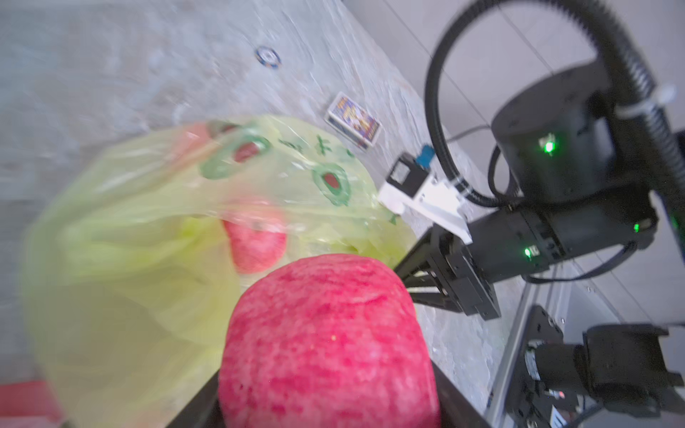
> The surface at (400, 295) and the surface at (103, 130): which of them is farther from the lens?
the surface at (103, 130)
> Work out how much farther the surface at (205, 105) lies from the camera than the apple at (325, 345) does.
roughly 24.0 centimeters
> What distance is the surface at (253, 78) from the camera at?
roughly 35.1 centimeters
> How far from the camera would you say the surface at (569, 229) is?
roughly 17.2 centimeters
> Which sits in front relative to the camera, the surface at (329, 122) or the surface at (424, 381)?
the surface at (424, 381)
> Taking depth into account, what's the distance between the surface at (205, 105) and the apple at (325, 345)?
roughly 33.5 centimeters
